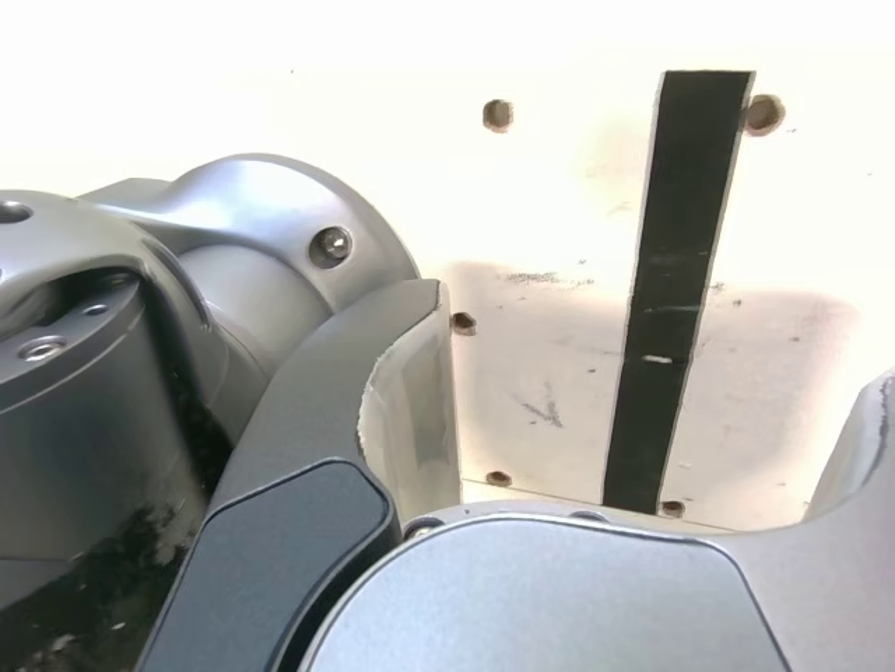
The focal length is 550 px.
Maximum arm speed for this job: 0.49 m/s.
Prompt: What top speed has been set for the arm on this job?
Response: 0.49 m/s

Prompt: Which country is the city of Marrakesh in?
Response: Morocco

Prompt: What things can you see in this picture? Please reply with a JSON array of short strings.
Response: ["grey robot gripper", "pale panel with holes", "black strip", "screws"]

Prompt: To grasp the narrow straight black strip at column 674, row 296, what opening width is needed?
Response: Approximately 2.1 centimeters.

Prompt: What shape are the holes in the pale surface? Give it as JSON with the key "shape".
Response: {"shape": "round"}

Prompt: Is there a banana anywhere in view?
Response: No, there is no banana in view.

